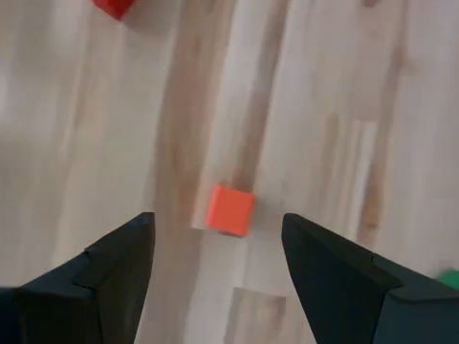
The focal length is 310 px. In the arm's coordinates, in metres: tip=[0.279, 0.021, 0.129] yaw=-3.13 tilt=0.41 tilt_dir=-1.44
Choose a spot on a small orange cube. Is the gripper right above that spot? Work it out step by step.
Small orange cube: pixel (230, 204)
Where the gripper would land: (218, 210)
Gap right in the picture ≈ 0.009 m
Gap up in the picture ≈ 0.004 m
Picture right, in the arm's axes = (cos(yaw), sin(yaw)) = (cos(-3.13), sin(-3.13)) = (-1.000, -0.012)
Picture up, in the arm's axes = (-sin(yaw), cos(yaw)) = (0.012, -1.000)
Move = gap right × picture right + gap up × picture up = 0.009 × (-1.000, -0.012) + 0.004 × (0.012, -1.000) = (-0.009, -0.004) m
Target = tip + move = (0.279, 0.021) + (-0.009, -0.004) = (0.270, 0.017) m
Distance to move = √((-0.009)² + (-0.004)²) = 0.010 m
Lined up (within 0.02 m)? 0.010 < 0.02, so yes
